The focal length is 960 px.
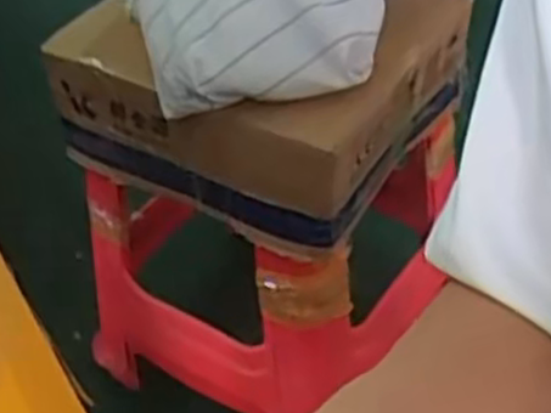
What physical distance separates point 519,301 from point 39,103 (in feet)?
5.037

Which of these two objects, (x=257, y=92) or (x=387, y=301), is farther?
(x=387, y=301)

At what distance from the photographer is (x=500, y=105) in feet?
1.159

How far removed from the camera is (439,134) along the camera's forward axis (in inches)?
40.58

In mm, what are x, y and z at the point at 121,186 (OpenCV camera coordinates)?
(-163, -21, 1012)

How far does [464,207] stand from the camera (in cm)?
37.3

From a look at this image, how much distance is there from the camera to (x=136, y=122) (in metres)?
0.933

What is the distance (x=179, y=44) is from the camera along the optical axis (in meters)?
0.813

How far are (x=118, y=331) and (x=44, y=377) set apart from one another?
78.3 cm

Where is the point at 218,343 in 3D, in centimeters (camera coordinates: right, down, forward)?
(-6.4, 15.3, 106.3)

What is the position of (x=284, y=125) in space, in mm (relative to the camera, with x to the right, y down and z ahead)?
(7, -68, 820)

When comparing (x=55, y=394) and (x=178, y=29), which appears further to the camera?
(x=178, y=29)

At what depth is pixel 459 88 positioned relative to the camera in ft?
3.360

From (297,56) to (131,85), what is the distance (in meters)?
0.199

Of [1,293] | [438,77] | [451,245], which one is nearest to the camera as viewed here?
[451,245]

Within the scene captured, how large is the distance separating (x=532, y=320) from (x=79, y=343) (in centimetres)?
103.9

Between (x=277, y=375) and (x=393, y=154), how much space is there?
285 millimetres

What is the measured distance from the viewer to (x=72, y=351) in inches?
52.22

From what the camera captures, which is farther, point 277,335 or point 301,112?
point 277,335

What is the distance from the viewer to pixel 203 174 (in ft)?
2.929

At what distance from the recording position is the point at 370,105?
0.833m

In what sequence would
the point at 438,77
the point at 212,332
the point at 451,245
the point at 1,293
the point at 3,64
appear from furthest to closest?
the point at 3,64
the point at 212,332
the point at 438,77
the point at 1,293
the point at 451,245

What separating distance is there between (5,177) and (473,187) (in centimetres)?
145.6
